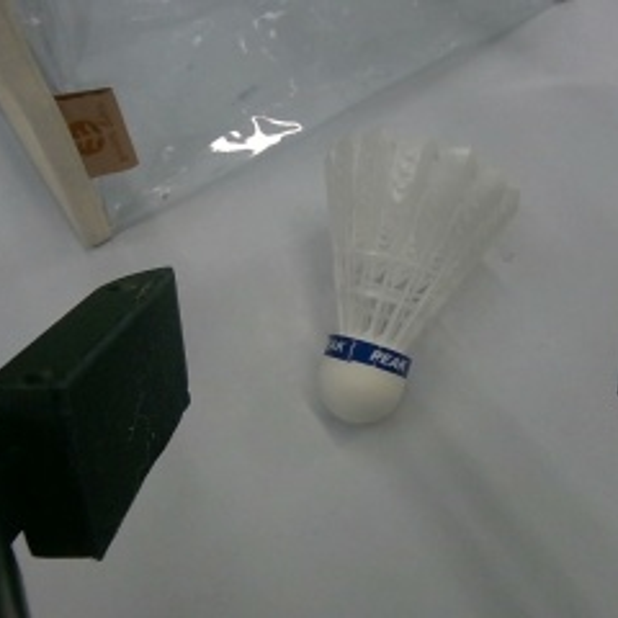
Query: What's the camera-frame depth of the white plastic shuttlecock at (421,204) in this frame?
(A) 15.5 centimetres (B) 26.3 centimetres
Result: A
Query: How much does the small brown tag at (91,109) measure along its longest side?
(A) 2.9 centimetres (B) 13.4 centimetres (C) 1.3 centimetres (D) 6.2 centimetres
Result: A
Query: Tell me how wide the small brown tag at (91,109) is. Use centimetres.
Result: 1.7 centimetres
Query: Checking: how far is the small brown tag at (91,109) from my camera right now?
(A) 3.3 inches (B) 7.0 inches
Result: B
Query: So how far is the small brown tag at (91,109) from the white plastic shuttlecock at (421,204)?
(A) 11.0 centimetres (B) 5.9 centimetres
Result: A
